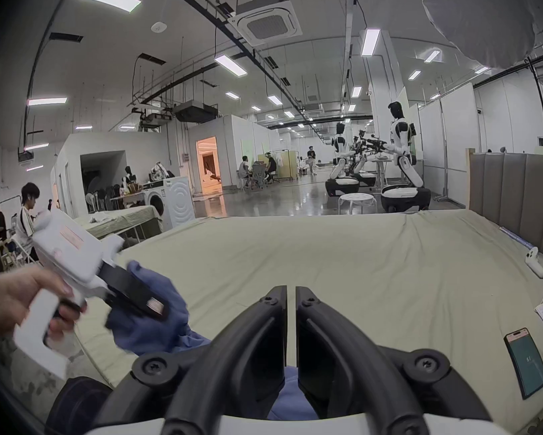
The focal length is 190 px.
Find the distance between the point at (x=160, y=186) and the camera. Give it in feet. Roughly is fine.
8 feet.
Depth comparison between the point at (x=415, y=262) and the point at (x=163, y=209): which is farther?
The point at (x=163, y=209).
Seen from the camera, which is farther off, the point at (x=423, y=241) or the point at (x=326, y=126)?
The point at (x=326, y=126).
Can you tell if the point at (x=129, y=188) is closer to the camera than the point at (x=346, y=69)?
Yep.
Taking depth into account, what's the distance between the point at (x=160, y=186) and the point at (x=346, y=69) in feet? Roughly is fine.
24 feet.
